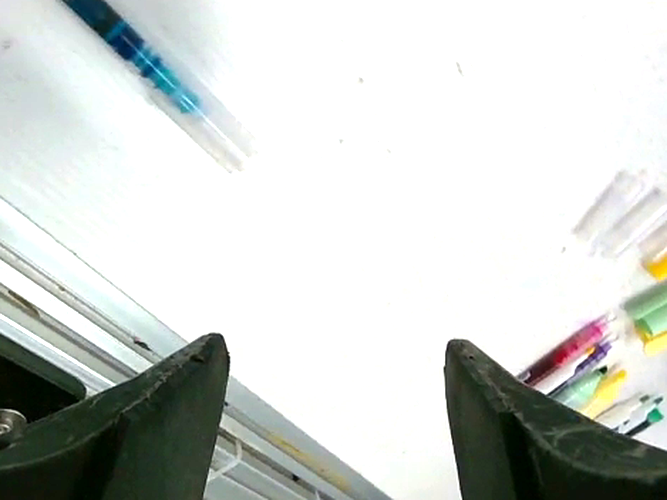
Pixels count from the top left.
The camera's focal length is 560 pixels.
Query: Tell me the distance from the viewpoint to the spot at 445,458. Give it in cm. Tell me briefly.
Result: Roughly 41.2 centimetres from the viewpoint.
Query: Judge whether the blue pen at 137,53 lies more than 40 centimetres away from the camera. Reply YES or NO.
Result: NO.
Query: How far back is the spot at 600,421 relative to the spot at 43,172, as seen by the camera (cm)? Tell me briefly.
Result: Around 20.6 centimetres, I think.
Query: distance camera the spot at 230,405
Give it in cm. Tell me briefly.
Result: 32.9 centimetres or so.
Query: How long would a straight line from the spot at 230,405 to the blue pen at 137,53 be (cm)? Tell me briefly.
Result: About 21.1 centimetres.
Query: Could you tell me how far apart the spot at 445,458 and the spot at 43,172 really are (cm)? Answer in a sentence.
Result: It's about 33.4 centimetres.
